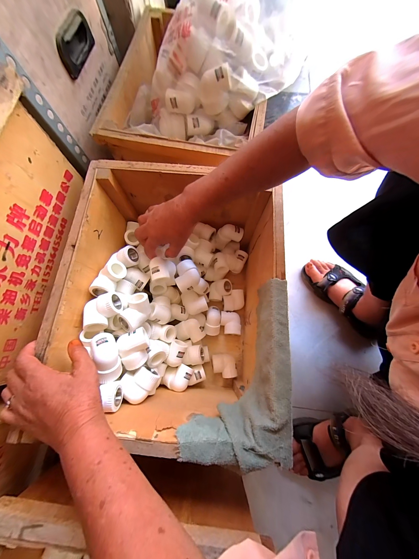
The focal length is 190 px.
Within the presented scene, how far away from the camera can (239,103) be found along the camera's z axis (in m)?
0.38

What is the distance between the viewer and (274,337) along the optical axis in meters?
0.27

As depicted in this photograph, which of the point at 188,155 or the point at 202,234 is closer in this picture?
the point at 188,155

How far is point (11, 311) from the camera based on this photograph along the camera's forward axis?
284 mm

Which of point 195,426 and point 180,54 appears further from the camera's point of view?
point 180,54

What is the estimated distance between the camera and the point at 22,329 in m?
0.30

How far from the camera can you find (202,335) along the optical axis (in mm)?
446

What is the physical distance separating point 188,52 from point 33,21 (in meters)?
0.23

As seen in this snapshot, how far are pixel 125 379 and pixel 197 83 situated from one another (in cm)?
55.0

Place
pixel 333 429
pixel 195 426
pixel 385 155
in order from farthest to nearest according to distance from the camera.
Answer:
pixel 333 429, pixel 195 426, pixel 385 155

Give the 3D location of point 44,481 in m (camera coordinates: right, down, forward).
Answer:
(-0.250, 0.305, 0.293)

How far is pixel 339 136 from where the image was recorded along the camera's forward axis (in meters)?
0.20

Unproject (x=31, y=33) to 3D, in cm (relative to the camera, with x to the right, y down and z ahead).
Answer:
(-25.6, -35.4, 27.8)

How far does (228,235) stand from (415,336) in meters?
0.36

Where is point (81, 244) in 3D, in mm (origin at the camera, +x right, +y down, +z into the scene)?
(-209, -56, 315)

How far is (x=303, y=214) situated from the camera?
57.5 centimetres

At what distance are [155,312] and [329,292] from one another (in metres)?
0.43

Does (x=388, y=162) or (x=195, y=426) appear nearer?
(x=388, y=162)

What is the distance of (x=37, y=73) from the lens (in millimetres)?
293

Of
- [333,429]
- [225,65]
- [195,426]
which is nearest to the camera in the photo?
[195,426]

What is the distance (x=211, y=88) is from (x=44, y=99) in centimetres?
27.8

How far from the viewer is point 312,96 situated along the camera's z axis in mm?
205

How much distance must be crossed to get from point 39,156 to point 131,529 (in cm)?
46.4
